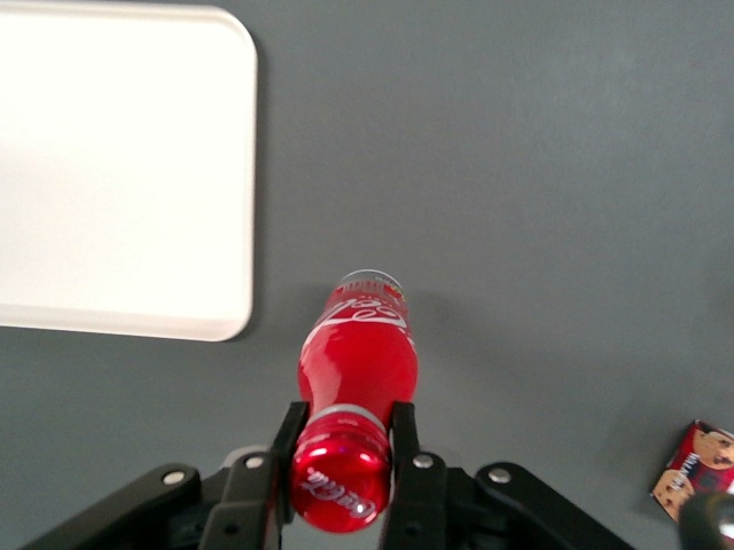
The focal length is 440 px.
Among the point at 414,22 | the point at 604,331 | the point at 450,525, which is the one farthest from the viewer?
the point at 604,331

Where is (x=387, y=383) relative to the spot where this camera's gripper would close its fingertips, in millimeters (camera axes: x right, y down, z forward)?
(15, -12, 16)

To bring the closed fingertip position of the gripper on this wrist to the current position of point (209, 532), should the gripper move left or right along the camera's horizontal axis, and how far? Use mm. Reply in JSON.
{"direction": "left", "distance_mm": 20}

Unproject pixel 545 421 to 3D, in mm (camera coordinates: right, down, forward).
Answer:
(150, 126, 381)

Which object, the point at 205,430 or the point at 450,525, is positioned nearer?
the point at 450,525

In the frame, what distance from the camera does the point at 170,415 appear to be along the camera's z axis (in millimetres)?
389

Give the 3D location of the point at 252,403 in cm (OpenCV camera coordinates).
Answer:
(-10.4, 11.2, 38.5)

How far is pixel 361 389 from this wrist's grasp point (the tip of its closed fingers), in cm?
1.5

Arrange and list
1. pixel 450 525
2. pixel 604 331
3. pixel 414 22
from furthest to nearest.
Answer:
pixel 604 331, pixel 414 22, pixel 450 525

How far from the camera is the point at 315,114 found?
348mm

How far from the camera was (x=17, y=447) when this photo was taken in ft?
1.306

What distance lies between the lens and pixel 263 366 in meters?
0.380

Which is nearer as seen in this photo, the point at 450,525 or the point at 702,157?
the point at 450,525

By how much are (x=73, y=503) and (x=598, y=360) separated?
48.9 centimetres

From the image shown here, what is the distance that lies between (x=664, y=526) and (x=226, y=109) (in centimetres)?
52.1

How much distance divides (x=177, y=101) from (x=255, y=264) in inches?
5.60

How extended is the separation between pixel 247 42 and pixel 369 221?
0.550 ft

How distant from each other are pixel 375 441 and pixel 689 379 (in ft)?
1.200

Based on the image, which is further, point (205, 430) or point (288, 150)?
point (205, 430)

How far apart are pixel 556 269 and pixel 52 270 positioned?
0.422 metres

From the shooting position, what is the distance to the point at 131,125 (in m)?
0.351

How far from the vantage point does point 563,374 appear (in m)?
0.374

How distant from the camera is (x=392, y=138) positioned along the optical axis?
13.75 inches

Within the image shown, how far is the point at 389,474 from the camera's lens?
12.6 cm

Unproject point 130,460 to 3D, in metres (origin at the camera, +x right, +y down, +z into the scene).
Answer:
(-0.219, 0.167, 0.397)

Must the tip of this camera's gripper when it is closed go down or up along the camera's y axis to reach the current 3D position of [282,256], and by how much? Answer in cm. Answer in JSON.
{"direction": "up", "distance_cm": 7.0}

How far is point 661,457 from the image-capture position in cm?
38.3
